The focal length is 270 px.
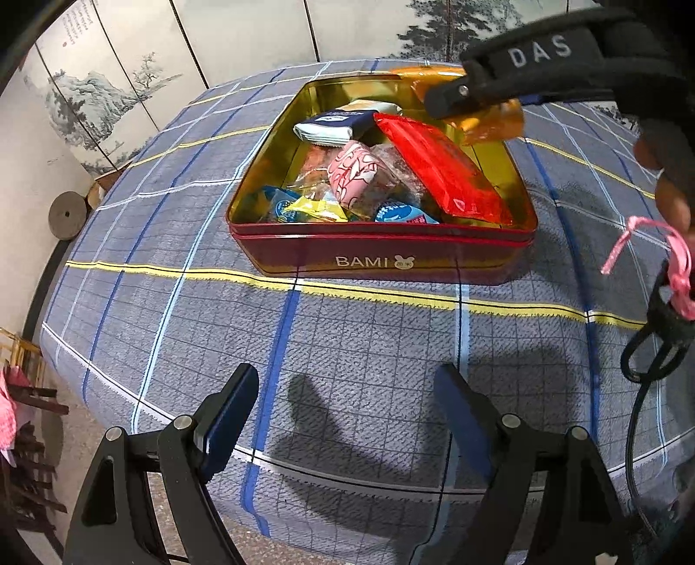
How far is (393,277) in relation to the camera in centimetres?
15.8

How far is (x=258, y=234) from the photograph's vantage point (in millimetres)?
137

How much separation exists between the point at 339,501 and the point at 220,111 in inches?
21.47

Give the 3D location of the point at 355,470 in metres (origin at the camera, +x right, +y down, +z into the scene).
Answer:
(0.004, 0.089, 0.116)

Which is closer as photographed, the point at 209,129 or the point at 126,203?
the point at 126,203

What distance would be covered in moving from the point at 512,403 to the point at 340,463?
0.097 m

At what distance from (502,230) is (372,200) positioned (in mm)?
72

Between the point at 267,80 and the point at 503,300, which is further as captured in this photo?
the point at 267,80

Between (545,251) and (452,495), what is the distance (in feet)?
0.563

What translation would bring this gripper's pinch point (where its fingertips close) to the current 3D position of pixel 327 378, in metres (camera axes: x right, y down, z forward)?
(-0.010, 0.010, 0.010)

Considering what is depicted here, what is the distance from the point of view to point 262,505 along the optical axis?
109 mm

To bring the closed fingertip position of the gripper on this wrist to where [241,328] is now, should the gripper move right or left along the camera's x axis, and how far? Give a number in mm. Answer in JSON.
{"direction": "left", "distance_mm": 66}

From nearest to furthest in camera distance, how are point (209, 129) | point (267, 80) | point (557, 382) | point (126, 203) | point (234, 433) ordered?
1. point (234, 433)
2. point (557, 382)
3. point (126, 203)
4. point (209, 129)
5. point (267, 80)

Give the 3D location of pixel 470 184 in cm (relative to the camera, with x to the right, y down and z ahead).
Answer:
(7.1, -6.3, 13.2)

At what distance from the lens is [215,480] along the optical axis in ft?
0.384

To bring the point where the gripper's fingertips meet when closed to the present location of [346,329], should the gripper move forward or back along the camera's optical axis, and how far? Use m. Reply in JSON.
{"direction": "forward", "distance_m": 0.021}

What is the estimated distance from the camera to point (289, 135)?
21.0cm

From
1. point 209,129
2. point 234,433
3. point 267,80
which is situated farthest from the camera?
point 267,80

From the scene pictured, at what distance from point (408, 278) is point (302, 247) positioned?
6.5cm

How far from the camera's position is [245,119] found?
1.014ft

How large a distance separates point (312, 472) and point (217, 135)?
0.403 metres

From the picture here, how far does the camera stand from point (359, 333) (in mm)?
150

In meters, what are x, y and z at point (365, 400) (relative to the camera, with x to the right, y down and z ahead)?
(0.010, 0.055, 0.133)

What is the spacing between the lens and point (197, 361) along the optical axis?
0.153 meters

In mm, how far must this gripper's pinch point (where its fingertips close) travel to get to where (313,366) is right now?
23

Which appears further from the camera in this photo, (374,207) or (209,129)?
(209,129)

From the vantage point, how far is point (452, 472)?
108 mm
